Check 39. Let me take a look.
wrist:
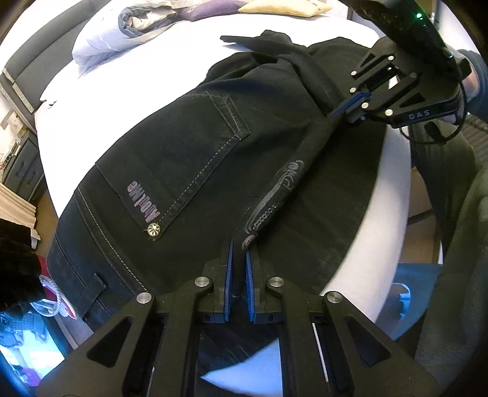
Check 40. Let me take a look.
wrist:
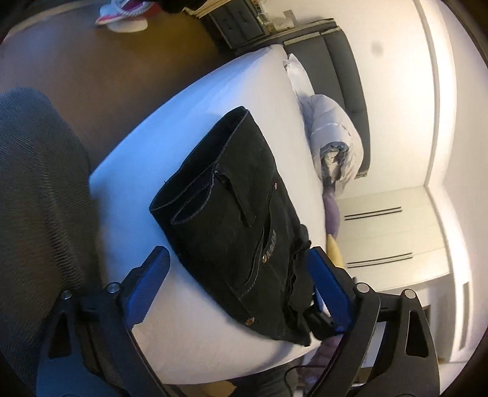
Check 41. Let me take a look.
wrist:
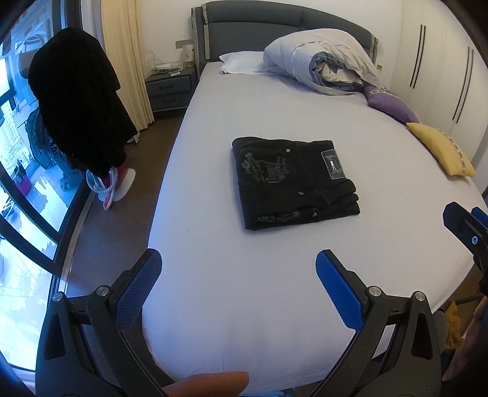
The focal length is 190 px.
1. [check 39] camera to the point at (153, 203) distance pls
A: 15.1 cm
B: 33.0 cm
A
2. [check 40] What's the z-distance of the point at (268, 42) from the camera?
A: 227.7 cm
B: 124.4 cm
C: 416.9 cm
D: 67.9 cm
B
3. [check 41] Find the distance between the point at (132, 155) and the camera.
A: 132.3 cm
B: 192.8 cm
A
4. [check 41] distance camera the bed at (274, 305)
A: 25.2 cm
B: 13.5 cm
A
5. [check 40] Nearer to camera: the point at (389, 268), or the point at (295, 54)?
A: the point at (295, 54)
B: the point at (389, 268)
A
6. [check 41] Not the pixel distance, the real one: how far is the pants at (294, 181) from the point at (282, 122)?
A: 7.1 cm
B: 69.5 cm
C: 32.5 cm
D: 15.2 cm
C
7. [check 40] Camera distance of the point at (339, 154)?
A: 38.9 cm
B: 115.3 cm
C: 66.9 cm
B
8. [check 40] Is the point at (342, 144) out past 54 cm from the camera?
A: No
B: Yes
B
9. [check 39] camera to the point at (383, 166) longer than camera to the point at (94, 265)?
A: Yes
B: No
A
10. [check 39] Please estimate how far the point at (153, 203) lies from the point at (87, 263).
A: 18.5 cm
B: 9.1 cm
B
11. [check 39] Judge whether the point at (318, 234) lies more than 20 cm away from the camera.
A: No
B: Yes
A
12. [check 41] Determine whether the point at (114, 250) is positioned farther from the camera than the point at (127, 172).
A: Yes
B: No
B
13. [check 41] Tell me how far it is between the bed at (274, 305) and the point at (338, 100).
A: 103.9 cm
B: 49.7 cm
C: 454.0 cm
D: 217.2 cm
A
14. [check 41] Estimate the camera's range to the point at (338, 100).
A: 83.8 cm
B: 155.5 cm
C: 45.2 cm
A
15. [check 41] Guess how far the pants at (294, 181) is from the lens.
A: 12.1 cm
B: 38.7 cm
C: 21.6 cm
B
